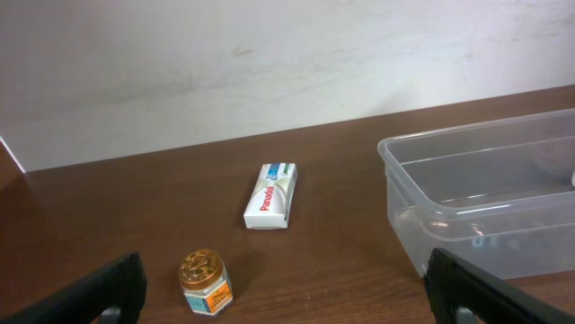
> Is the jar seen at <204, 279> left or right of the gripper, and by how much? Measure in centimetres. Reply in plain English.
My estimate is 7.1 cm left.
> Looking at the image, does the container seen at <482, 193> sit to the right of the end effector?
Yes.
> How far forward of the tool tip is the jar seen at <204, 279>, along the tool axis? Measure in centimetres. Reply in plain English.
Close to 10.7 cm.
> How much reach is still needed along the approach axis to get level with the container seen at <482, 193>? Measure in centimetres. Reply in plain English.
22.8 cm from the fingertips.
